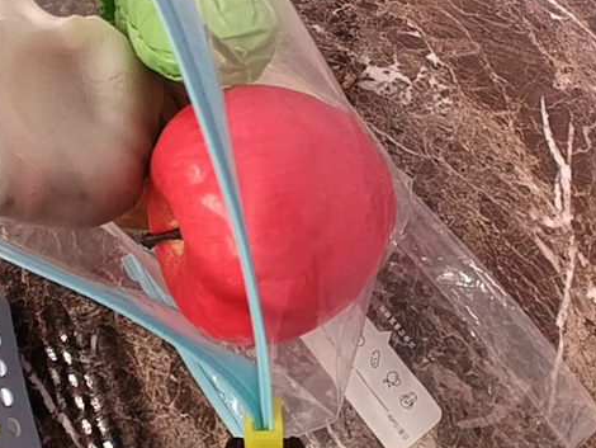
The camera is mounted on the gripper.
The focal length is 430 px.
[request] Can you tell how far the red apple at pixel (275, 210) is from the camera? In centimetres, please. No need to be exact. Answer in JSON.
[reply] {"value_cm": 10}
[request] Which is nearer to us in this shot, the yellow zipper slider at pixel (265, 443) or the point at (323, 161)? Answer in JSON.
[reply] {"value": "yellow zipper slider at pixel (265, 443)"}
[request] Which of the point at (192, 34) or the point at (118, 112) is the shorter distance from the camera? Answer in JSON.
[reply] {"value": "point at (192, 34)"}
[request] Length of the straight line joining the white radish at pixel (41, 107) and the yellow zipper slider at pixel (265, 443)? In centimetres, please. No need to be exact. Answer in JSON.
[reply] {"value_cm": 10}
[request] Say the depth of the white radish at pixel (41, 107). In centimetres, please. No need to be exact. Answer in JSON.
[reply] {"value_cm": 10}
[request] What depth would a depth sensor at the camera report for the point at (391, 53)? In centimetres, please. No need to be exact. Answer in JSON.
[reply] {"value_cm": 24}
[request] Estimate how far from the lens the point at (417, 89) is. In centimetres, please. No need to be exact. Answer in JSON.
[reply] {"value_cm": 23}
